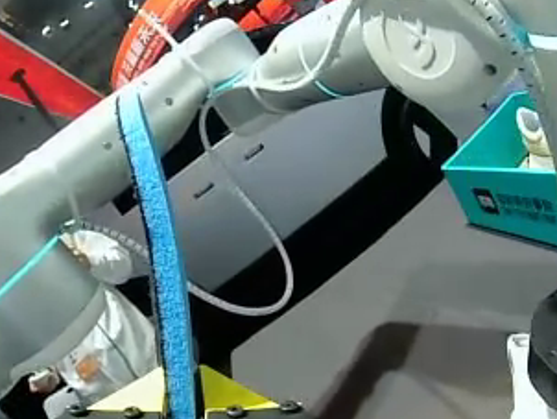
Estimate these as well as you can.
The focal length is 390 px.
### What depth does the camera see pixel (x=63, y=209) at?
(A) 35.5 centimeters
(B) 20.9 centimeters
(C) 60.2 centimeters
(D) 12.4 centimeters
A

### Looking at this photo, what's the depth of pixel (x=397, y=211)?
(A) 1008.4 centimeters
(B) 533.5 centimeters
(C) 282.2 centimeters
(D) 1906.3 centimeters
C

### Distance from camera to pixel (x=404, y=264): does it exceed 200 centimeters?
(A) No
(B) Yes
A

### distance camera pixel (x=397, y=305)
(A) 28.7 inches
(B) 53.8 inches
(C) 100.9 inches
A

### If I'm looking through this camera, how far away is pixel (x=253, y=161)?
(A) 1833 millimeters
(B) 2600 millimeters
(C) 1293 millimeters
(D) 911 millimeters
B

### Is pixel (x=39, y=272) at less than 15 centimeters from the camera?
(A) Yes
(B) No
B

